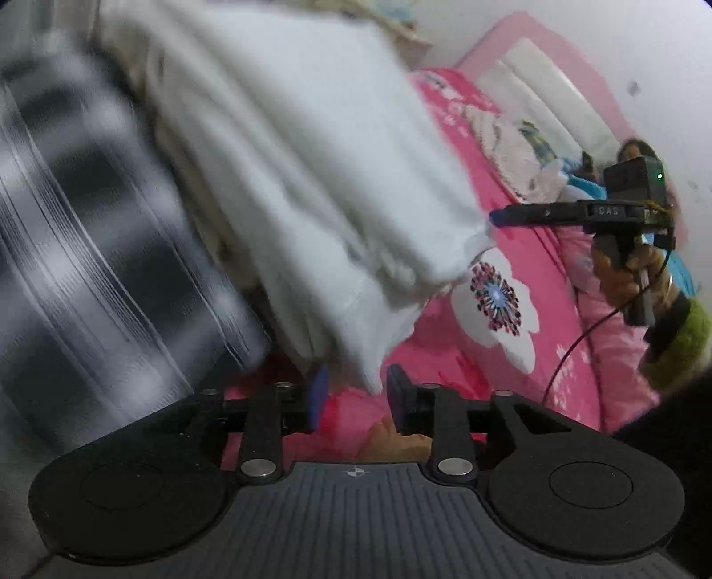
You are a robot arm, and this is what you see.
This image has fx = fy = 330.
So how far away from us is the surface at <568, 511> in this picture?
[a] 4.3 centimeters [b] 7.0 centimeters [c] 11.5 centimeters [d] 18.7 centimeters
a

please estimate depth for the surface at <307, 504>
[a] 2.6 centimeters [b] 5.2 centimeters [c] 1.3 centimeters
b

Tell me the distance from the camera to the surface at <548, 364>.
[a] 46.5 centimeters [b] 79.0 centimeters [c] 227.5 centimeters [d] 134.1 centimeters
a

